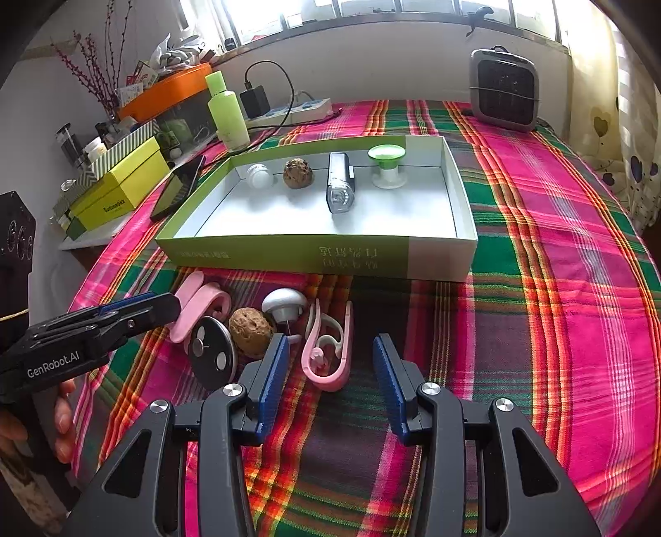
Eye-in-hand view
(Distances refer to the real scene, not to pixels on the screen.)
Between the spot at (376, 306) and the spot at (474, 162), the distance is 20.7 centimetres.
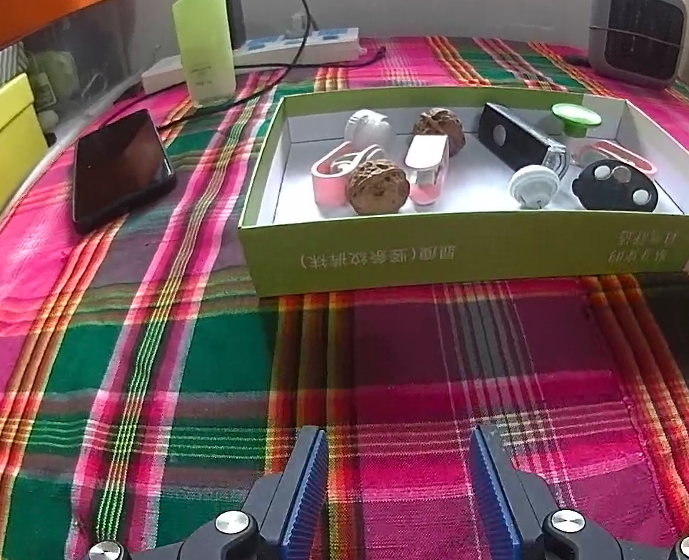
Between the spot at (242, 319) and the spot at (518, 460), the distance is 11.8 centimetres.
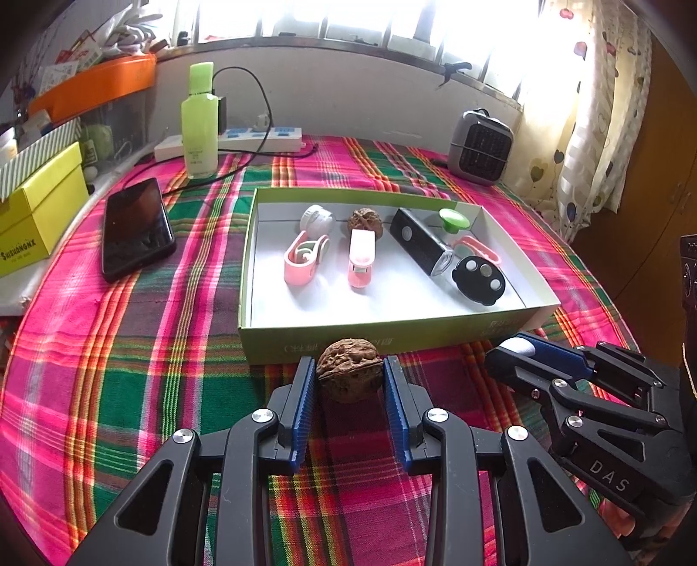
Between the spot at (438, 283) and the spot at (292, 501), the distance is 18.9 centimetres.
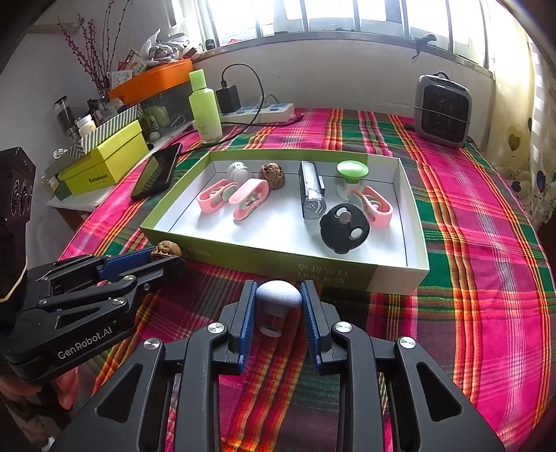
Between the spot at (390, 375) and the spot at (392, 190), the distance is 20.7 centimetres.
